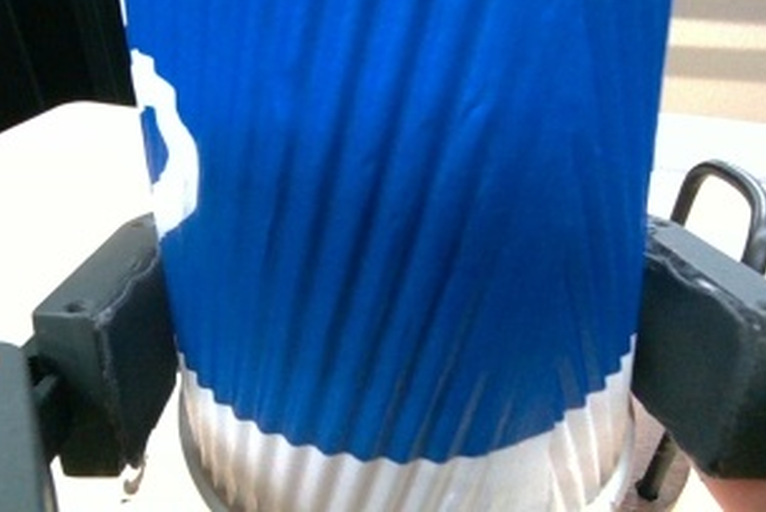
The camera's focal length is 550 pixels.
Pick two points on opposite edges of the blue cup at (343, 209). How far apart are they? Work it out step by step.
Physical size ≈ 5.7 cm
Opposite edges: (154, 209), (646, 209)
Size in the image = 646 - 154 = 492 px
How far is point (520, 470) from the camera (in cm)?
6.4
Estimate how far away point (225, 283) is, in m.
0.06
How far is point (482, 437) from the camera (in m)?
0.06
